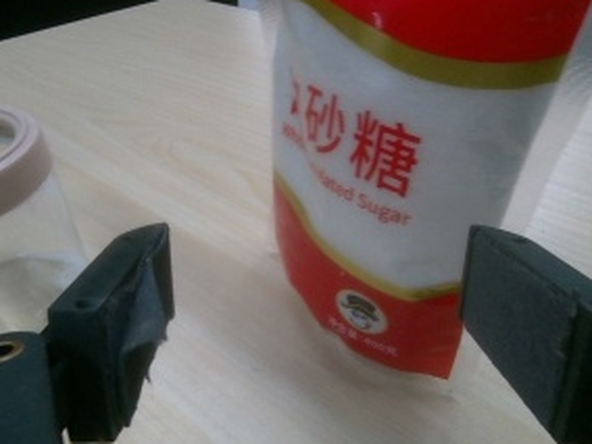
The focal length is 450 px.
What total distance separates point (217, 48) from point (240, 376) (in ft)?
1.466

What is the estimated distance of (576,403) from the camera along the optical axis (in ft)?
0.238

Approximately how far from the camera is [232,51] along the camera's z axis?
0.533m

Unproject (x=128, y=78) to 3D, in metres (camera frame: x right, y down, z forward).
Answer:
(-0.178, -0.152, 0.470)

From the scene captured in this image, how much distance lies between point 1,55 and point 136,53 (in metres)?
0.162

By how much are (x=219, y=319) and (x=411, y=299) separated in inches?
3.90

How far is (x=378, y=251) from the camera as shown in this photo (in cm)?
15.1

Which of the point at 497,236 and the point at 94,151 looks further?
the point at 94,151

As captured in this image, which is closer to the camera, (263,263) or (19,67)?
(263,263)

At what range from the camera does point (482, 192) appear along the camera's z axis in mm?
129

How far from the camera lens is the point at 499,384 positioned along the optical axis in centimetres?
19.1

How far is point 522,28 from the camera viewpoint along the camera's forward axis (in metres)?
0.102

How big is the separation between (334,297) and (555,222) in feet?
0.565

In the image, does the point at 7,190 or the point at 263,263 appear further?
the point at 263,263

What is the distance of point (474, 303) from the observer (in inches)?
3.90

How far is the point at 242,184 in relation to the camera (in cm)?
31.2

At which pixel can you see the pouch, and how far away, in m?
[417,159], 0.129 m

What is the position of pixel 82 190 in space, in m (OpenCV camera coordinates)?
(-0.150, -0.022, 0.310)
